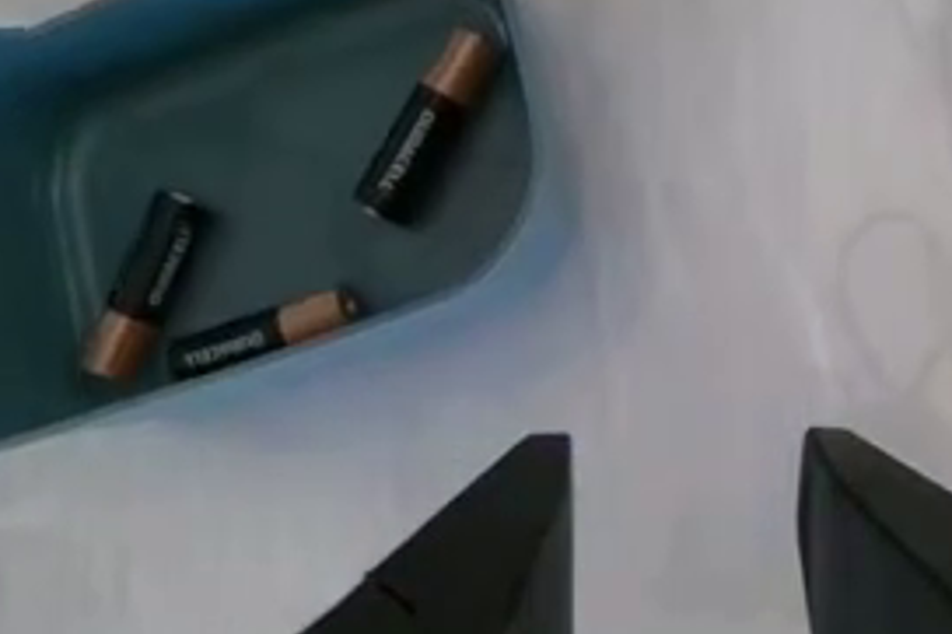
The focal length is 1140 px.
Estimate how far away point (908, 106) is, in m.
0.26
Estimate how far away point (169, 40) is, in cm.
28.6
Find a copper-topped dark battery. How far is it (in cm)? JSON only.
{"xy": [456, 82], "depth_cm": 26.9}
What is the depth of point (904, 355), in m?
0.25
